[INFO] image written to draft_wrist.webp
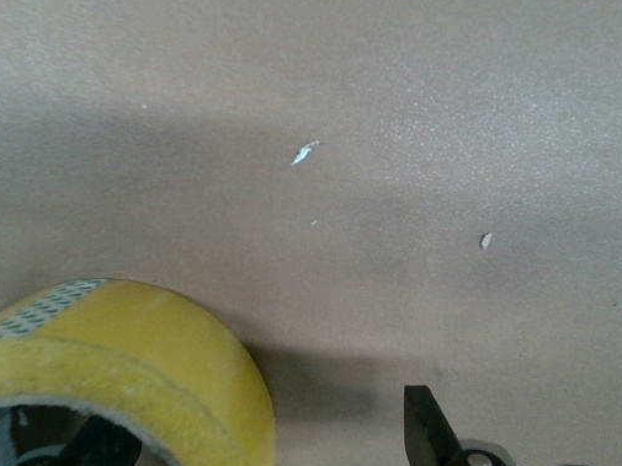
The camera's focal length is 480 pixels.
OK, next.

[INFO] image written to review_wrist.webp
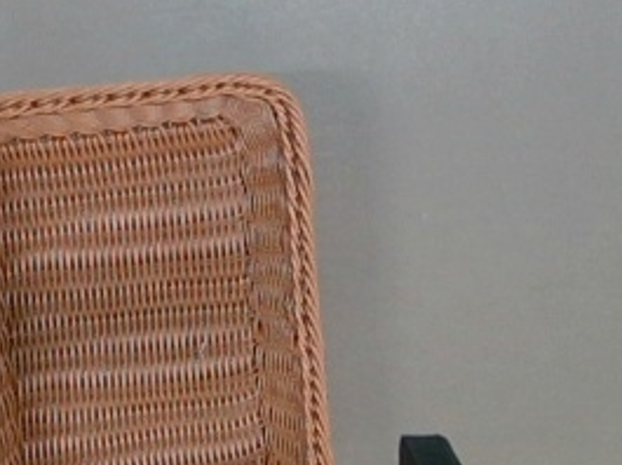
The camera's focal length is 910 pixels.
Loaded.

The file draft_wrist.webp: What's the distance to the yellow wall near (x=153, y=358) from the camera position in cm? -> 11.3 cm
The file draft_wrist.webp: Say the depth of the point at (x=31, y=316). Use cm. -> 11.9 cm
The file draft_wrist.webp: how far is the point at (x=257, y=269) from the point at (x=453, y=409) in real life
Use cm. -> 8.0 cm
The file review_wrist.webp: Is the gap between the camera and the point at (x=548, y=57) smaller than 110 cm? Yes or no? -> yes
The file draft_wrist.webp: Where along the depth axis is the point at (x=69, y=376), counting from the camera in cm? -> 10.7 cm
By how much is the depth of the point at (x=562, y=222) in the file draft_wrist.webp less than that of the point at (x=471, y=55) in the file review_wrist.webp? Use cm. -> 46.7 cm
